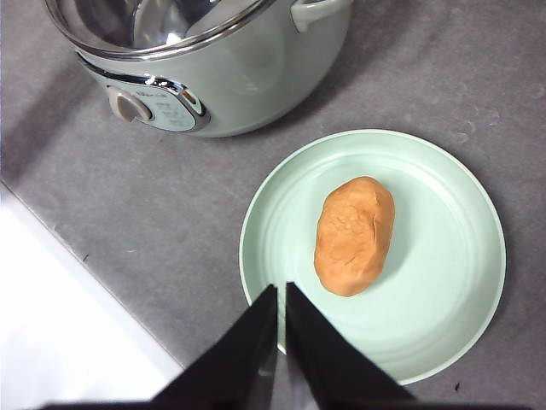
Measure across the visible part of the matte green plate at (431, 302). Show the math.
Physical size: about 19.8 cm
Opposite edges: (247, 214), (502, 286)
Size in pixels = sqrt((502 - 247)^2 + (286 - 214)^2) = 265 px
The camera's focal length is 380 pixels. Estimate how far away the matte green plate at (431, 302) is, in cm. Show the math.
Distance = focal length * physical size / size in pixels = 380 * 19.8 / 265 = 28.4 cm
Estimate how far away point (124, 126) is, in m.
0.427
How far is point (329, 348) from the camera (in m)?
0.084
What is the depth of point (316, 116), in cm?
37.3
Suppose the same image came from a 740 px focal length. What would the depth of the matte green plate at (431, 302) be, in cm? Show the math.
Distance = focal length * physical size / size in pixels = 740 * 19.8 / 265 = 55.3 cm
